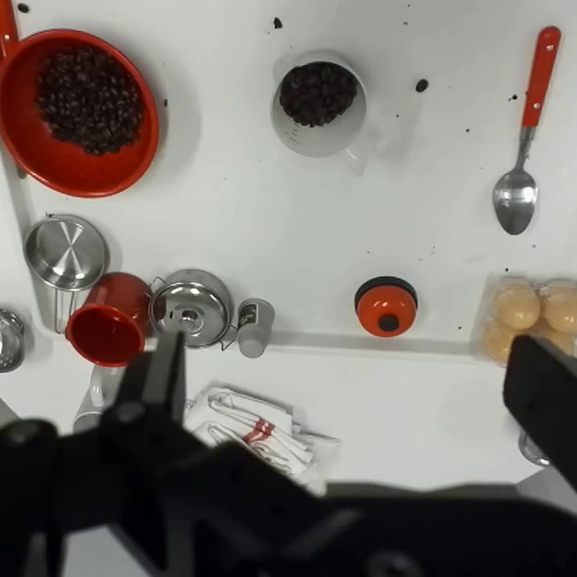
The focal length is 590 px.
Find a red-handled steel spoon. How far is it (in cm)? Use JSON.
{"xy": [515, 193], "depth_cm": 59.4}
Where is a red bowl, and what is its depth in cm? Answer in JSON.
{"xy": [84, 175], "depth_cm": 66.1}
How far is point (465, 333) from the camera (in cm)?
70.8
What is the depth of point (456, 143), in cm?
58.4
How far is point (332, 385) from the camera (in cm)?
78.4
